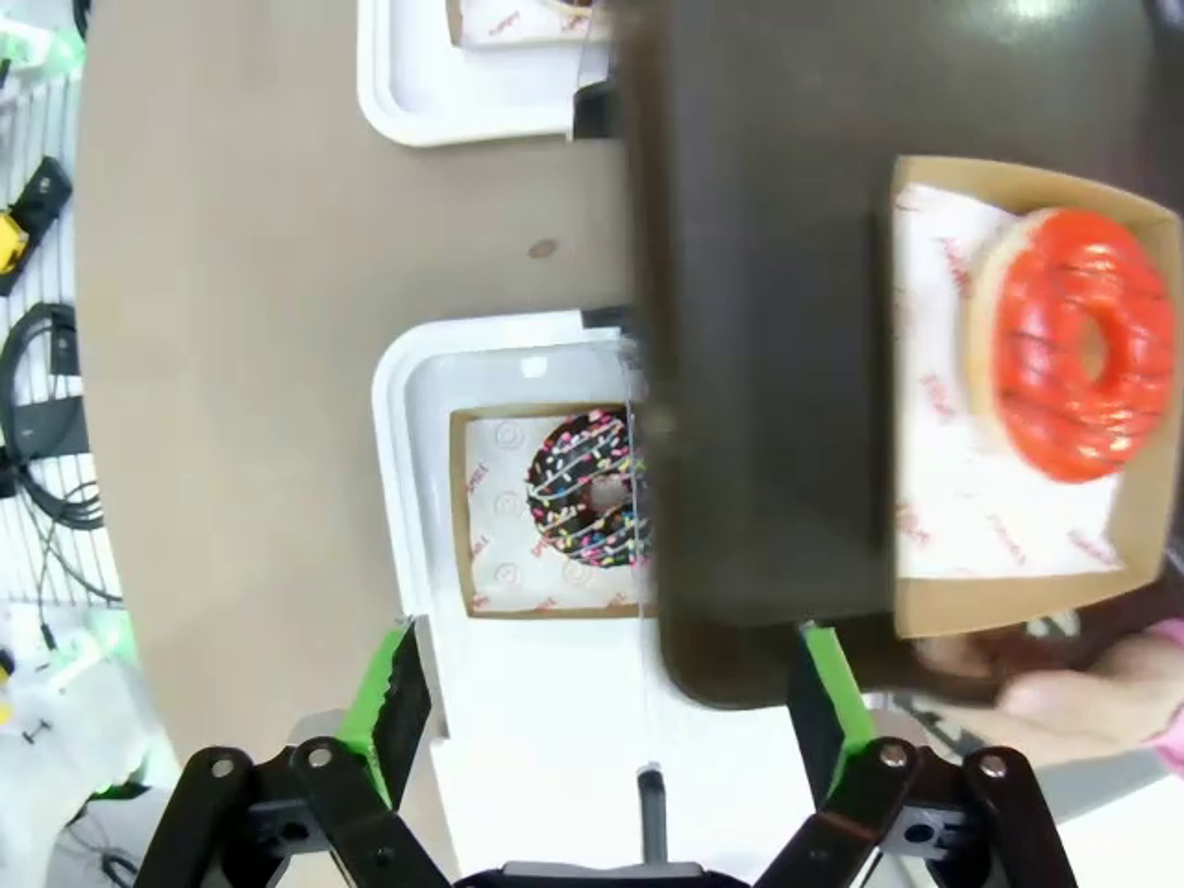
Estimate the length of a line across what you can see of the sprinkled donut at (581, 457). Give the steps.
True size ≈ 8.8 cm
Edge pixels: (579, 417), (593, 564)
Apparent size = √((593 - 579)² + (564 - 417)²) = 148 px
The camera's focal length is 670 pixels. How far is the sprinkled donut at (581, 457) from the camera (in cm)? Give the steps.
Distance = focal length · true size / apparent size = 670 · 8.8 / 148 = 39.8 cm
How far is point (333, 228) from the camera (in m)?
0.382
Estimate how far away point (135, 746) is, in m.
0.563
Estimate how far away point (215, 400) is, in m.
0.402
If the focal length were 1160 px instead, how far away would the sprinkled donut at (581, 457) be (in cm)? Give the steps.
Distance = focal length · true size / apparent size = 1160 · 8.8 / 148 = 69.0 cm
